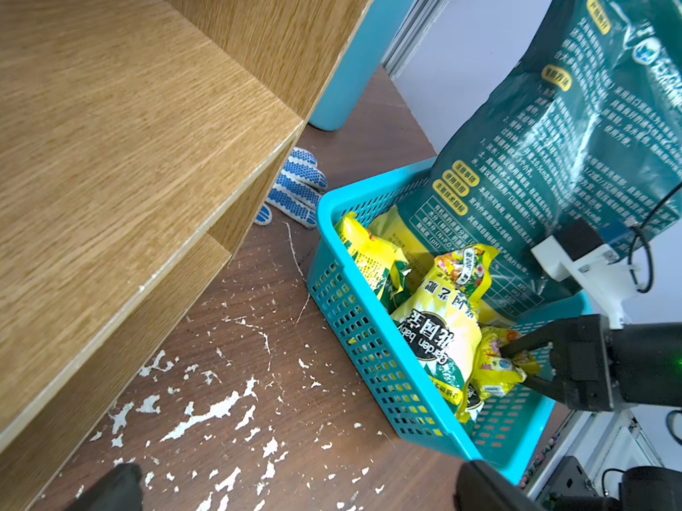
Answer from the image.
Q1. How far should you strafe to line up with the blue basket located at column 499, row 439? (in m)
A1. right 0.180 m

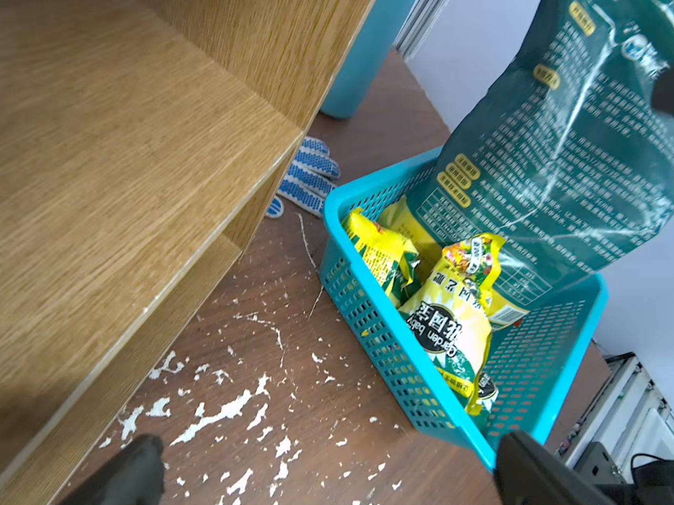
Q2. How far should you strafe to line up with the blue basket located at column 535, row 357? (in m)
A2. right 0.234 m

